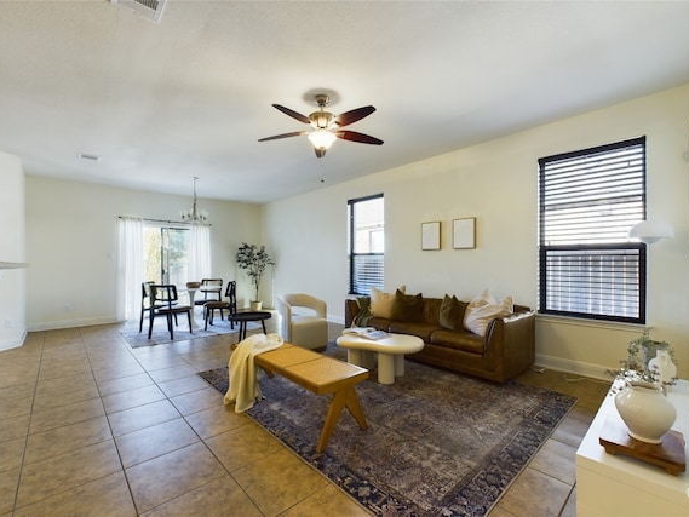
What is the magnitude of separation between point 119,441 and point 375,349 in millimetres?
2225

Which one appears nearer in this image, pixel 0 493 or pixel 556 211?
pixel 0 493

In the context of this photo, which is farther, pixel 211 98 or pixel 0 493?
pixel 211 98

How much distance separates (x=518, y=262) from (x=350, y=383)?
2.86 metres

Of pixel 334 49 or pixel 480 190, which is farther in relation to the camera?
pixel 480 190

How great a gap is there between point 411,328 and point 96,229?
253 inches

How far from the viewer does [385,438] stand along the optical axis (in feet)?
7.63

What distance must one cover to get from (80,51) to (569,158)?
4706mm

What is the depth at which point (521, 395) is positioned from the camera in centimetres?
309

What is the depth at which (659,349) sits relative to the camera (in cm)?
251

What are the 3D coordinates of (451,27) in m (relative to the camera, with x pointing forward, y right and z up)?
(2.16, 0.71, 1.54)

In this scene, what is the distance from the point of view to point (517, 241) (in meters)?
4.04

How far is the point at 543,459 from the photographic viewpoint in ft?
6.99

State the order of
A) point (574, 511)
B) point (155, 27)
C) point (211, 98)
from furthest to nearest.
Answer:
point (211, 98) > point (155, 27) > point (574, 511)

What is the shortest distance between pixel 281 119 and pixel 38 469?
11.3 feet

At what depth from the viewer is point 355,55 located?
7.92 ft

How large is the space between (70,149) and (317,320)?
13.7ft

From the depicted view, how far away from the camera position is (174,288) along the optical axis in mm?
5714

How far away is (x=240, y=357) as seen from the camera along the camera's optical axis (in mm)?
2869

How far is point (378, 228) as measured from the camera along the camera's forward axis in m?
5.84

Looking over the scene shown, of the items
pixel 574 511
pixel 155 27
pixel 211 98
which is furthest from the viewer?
pixel 211 98

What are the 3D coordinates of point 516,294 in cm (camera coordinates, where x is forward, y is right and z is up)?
(405, 213, -45)

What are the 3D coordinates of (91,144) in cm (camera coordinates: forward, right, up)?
(414, -335, 151)
